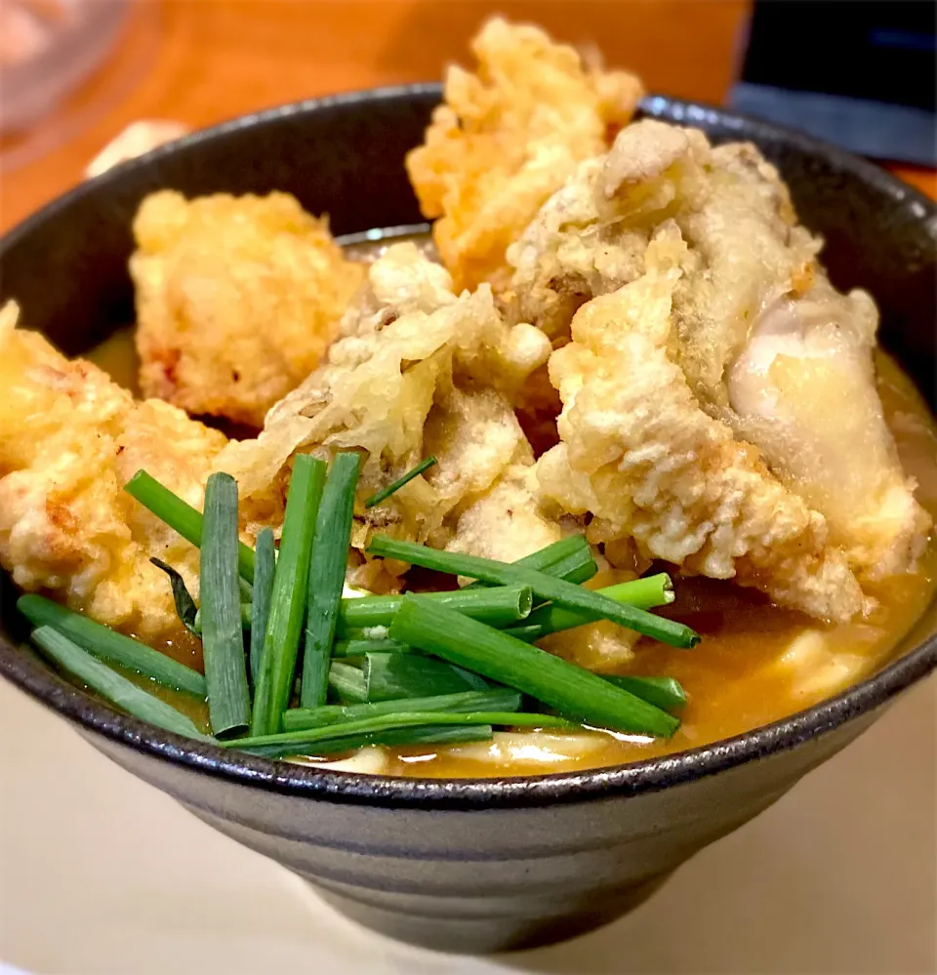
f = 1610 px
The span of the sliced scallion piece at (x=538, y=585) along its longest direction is 56 mm.
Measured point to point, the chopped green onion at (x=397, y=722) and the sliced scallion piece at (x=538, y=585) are 33 mm apart.
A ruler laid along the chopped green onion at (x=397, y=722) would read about 58 mm.
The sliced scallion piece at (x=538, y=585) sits 269 mm from the camera.
